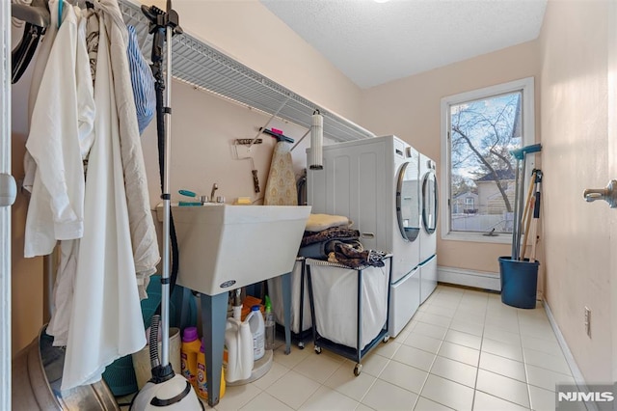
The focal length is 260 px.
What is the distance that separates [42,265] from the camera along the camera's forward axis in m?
1.20

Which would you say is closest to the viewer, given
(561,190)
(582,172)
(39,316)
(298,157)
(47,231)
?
(47,231)

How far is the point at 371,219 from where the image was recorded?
206 centimetres

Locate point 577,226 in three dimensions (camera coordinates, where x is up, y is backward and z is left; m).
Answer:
(-0.12, -1.49, -1.57)

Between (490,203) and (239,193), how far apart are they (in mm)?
3041

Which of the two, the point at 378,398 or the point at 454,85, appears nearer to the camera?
the point at 378,398

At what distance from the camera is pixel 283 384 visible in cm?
148

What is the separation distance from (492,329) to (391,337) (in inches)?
35.9

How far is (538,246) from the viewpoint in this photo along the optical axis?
2789 mm

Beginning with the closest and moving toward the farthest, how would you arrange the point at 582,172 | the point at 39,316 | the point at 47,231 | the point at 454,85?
1. the point at 47,231
2. the point at 39,316
3. the point at 582,172
4. the point at 454,85

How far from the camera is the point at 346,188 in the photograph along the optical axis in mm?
2186

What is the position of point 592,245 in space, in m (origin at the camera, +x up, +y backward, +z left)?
(-0.20, -1.25, -1.39)

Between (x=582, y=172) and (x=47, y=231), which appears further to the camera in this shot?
(x=582, y=172)

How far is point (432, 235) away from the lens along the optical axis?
118 inches

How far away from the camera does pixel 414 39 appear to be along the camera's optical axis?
9.36 feet

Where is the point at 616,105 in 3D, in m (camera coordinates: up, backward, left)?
(0.31, -0.80, -0.96)

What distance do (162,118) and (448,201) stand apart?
3415 mm

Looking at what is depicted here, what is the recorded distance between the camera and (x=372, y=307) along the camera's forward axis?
5.49 ft

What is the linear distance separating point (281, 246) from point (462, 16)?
2.87 metres

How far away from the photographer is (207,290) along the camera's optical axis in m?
1.30

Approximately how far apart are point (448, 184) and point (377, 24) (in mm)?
2110

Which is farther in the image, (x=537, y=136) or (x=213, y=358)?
(x=537, y=136)

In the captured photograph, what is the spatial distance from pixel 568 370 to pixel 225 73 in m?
2.83
